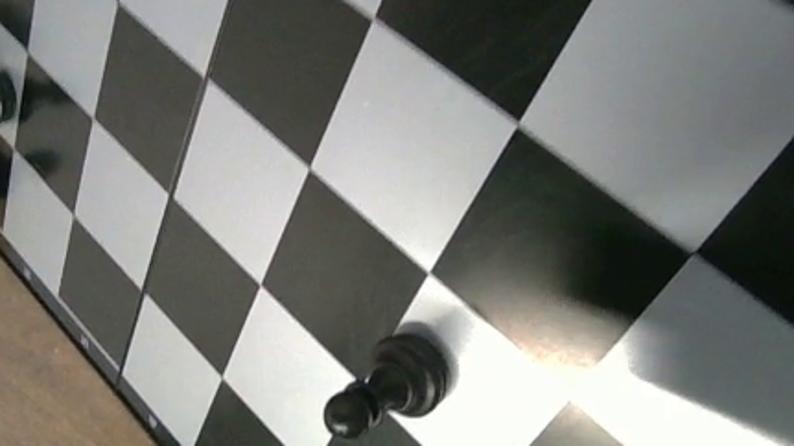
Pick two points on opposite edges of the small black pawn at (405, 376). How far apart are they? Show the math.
True size: about 2.3 cm
Opposite edges: (355, 437), (434, 342)
Size in pixels = sqrt((434 - 355)^2 + (437 - 342)^2) = 124 px
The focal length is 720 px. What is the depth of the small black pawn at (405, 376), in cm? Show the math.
Depth = focal length * true size / size in pixels = 720 * 2.3 / 124 = 13.4 cm
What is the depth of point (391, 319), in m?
0.14
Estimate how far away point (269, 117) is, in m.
0.14
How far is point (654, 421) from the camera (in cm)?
10.9
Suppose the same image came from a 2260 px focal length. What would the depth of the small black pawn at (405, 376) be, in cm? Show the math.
Depth = focal length * true size / size in pixels = 2260 * 2.3 / 124 = 41.9 cm
